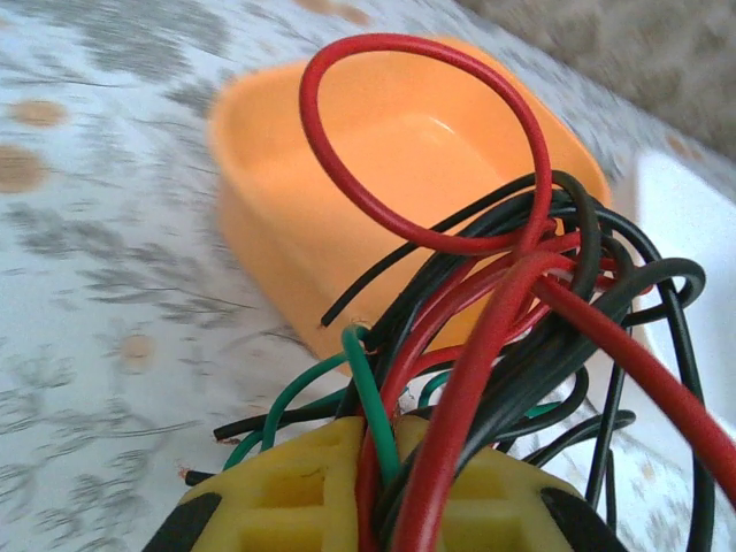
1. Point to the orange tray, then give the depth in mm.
x=426, y=138, 344 millimeters
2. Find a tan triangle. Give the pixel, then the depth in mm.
No tan triangle in this image
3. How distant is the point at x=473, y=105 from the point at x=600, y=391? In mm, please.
221
